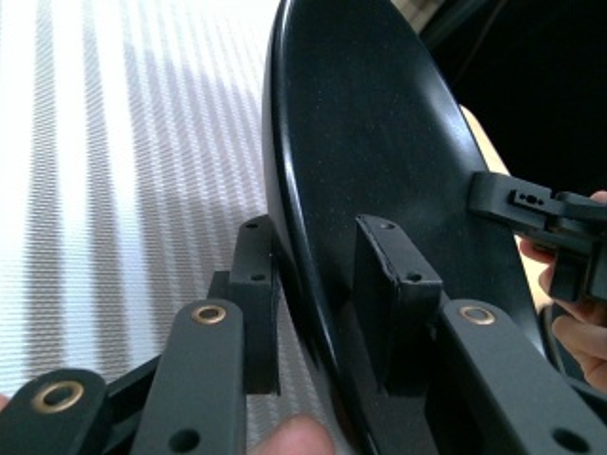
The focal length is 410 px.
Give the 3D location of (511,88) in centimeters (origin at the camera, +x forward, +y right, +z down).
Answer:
(136.4, 67.0, -45.1)

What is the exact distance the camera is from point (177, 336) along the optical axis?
63mm

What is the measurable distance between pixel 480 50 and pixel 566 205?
55.21 inches

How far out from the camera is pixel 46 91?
18.5cm

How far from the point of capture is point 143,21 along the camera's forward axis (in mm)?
258

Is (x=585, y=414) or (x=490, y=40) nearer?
(x=585, y=414)

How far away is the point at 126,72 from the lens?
0.740 ft

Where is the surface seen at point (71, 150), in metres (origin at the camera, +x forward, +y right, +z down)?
(0.178, -0.104, -0.034)

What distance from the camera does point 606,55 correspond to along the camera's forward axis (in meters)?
1.175

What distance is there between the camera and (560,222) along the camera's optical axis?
0.221m

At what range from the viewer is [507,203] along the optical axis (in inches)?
8.82

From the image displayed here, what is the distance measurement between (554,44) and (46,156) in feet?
4.849

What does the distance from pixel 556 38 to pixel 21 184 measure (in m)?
1.497

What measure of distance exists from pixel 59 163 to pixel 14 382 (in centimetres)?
9.1

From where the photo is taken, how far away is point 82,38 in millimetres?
216

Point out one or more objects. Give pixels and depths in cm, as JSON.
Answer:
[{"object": "plate", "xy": [372, 143], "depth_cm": 17.8}]

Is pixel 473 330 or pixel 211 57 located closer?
pixel 473 330

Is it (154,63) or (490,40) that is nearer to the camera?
(154,63)
